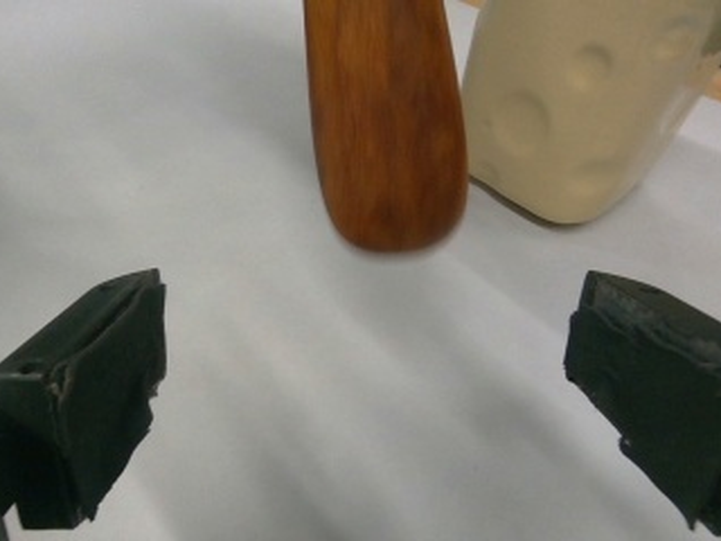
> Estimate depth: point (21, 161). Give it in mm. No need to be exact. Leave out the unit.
251
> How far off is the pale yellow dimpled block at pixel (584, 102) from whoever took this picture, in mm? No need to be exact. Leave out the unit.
192
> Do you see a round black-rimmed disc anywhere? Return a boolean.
False
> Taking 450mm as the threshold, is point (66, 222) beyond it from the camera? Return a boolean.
False
